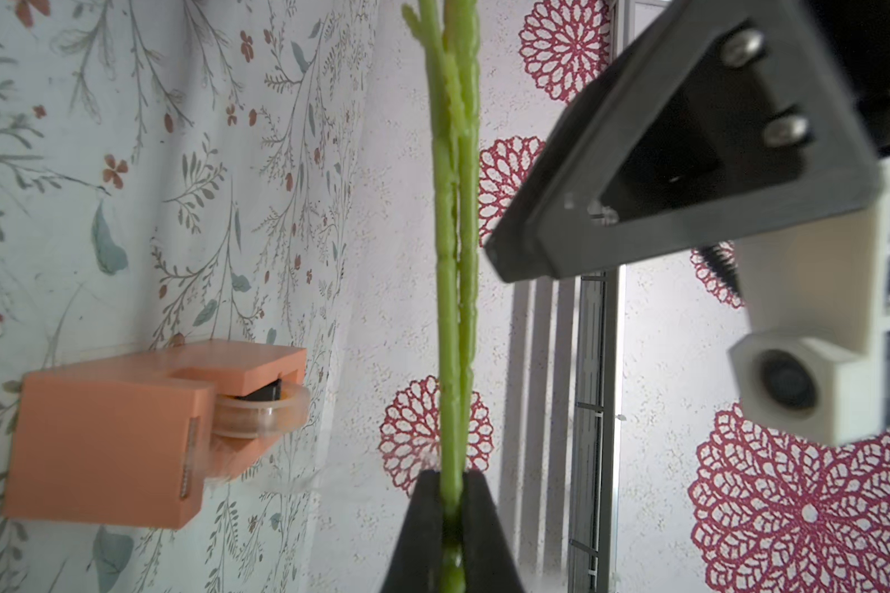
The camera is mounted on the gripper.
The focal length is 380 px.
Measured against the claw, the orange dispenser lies left.
